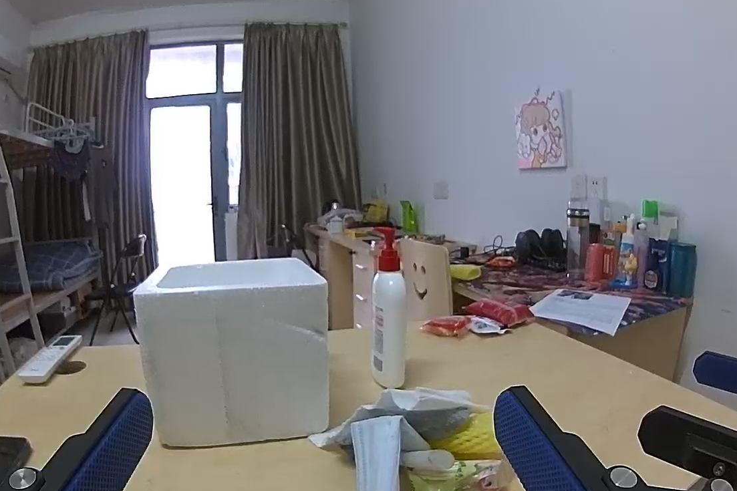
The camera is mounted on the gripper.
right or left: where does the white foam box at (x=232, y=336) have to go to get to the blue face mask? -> Right
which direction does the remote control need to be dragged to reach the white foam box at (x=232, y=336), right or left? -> Right
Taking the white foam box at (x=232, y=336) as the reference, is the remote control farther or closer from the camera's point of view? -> Farther
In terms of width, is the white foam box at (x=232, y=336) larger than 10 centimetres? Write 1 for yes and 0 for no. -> 1
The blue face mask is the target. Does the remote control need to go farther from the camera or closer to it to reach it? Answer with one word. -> Closer
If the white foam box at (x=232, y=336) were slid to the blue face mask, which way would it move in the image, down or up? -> Down
